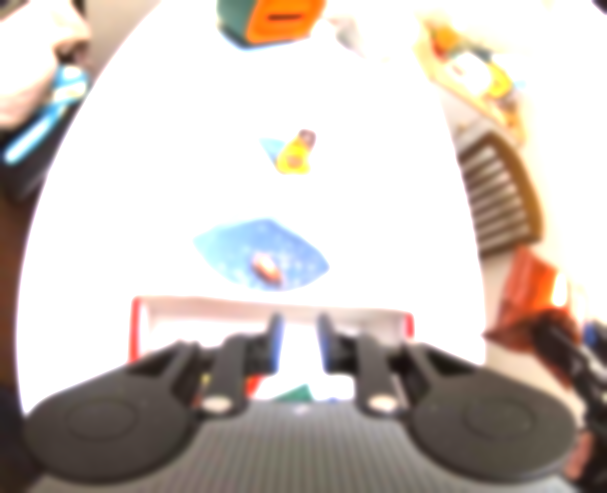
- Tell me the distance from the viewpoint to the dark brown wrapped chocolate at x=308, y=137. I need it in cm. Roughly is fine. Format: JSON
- {"estimate_cm": 42}
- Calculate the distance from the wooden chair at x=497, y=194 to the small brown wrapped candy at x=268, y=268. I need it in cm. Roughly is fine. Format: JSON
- {"estimate_cm": 103}
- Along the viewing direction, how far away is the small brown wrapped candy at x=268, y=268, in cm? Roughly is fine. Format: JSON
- {"estimate_cm": 35}
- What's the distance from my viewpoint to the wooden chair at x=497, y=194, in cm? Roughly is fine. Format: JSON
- {"estimate_cm": 92}
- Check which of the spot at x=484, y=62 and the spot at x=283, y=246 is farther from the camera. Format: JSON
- {"estimate": "spot at x=484, y=62"}
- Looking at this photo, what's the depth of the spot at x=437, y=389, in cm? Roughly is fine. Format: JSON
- {"estimate_cm": 6}
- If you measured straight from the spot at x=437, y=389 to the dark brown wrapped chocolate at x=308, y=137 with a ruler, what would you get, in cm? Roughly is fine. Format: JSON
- {"estimate_cm": 42}
